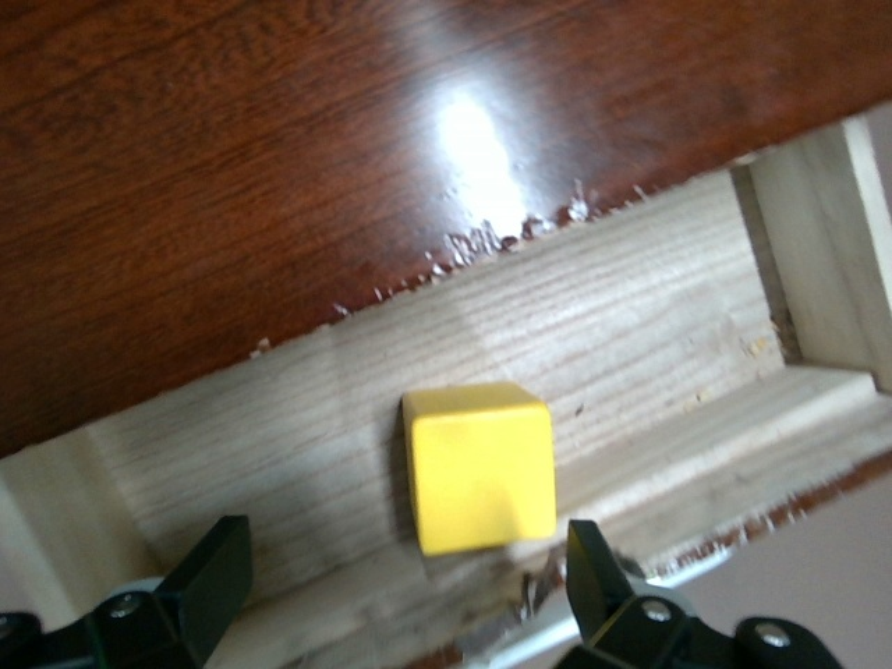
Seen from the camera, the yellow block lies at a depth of 18.4 cm.
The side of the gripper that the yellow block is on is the right.
